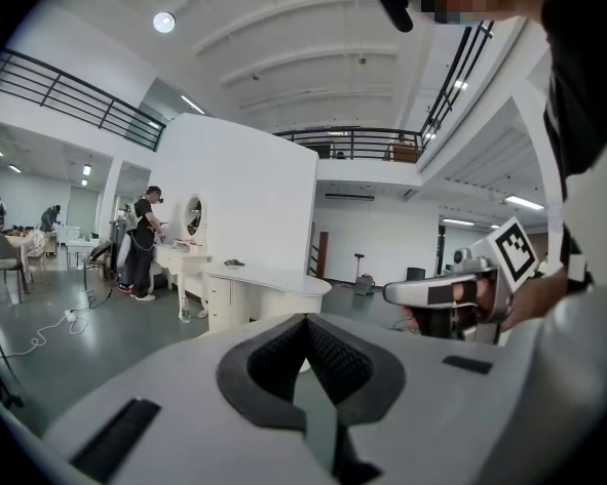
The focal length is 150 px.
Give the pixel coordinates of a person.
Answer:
(142,244)

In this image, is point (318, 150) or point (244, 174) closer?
point (244, 174)

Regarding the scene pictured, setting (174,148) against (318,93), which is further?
(318,93)

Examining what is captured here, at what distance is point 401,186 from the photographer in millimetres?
2682

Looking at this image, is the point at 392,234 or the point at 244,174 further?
the point at 392,234

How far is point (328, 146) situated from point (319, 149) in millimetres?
207

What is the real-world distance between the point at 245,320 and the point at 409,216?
4.34 meters

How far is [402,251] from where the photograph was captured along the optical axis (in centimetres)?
373.9

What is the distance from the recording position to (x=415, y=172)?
2.50 meters

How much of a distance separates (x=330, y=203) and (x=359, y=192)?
880 millimetres

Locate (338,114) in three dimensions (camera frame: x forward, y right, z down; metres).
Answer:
(4.881, 1.384, -5.013)

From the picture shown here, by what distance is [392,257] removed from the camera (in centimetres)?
381.0

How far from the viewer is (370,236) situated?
13.027 ft

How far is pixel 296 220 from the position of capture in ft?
5.22

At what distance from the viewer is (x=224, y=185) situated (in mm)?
1877

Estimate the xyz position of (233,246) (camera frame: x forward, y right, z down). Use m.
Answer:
(1.817, -0.862, 0.056)

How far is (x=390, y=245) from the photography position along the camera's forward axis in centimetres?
382.4

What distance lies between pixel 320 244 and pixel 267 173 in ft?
5.72
